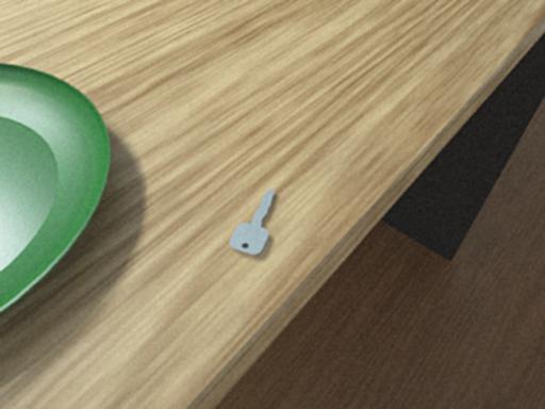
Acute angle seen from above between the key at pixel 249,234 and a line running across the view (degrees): 70
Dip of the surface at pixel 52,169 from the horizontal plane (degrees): 1
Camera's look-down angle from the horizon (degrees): 49
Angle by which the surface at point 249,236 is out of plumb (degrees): 90
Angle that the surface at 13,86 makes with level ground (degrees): 26
